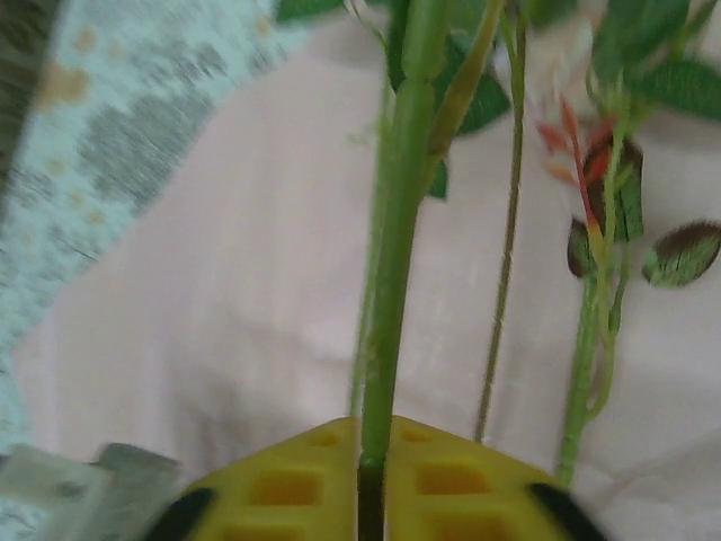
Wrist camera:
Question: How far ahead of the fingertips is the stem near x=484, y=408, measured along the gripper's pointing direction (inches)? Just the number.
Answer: 3

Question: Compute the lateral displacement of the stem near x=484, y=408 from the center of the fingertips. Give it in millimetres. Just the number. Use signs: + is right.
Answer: 51

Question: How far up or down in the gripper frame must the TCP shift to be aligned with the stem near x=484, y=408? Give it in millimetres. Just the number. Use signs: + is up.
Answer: -60

